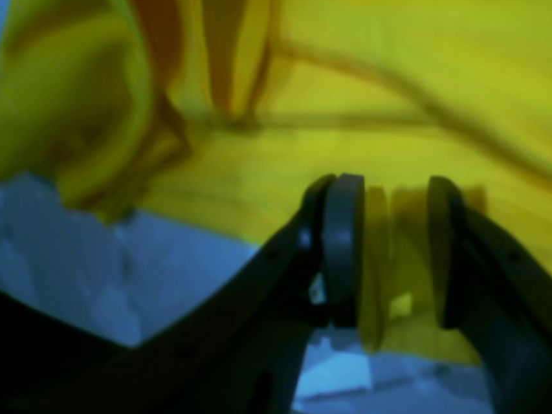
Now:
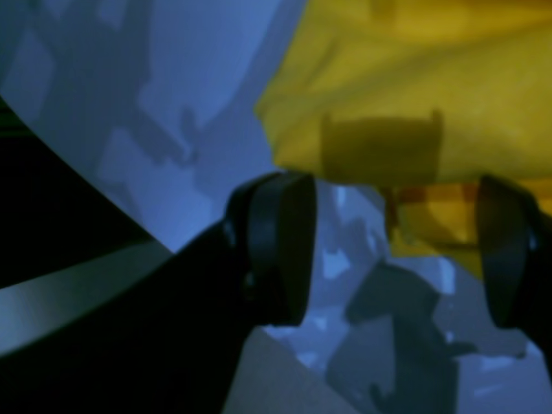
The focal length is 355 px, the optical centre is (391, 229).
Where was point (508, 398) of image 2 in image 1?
hidden
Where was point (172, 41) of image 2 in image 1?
out of view
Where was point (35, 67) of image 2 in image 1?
out of view
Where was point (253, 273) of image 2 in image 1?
on the gripper
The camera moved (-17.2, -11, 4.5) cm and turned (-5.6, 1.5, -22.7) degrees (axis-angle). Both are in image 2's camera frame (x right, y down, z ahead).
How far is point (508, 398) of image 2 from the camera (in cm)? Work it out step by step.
Same point in image 1: hidden, so can't triangulate
Estimated depth ≈ 18.0 cm
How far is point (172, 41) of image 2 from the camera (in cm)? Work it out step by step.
Same point in image 1: out of view, so can't triangulate
Estimated depth ≈ 22.4 cm
